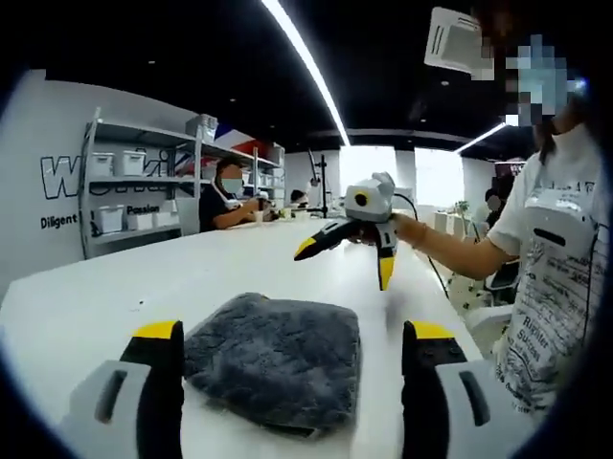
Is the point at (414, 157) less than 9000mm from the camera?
Yes

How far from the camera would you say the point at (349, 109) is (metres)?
3.826m

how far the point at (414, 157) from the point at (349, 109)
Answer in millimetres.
2956mm

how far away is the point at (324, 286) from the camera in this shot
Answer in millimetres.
433mm

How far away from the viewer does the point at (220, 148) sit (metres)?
2.950m

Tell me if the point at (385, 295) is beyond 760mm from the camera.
No

